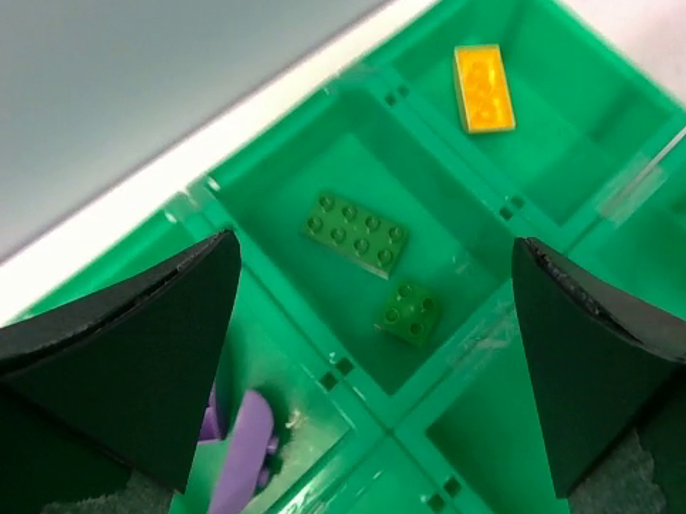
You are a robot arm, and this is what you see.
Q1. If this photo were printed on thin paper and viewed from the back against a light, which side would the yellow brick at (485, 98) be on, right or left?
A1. left

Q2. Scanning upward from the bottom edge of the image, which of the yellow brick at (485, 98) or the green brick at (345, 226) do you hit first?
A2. the green brick

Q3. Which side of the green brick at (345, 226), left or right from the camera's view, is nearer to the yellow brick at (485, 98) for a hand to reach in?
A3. right

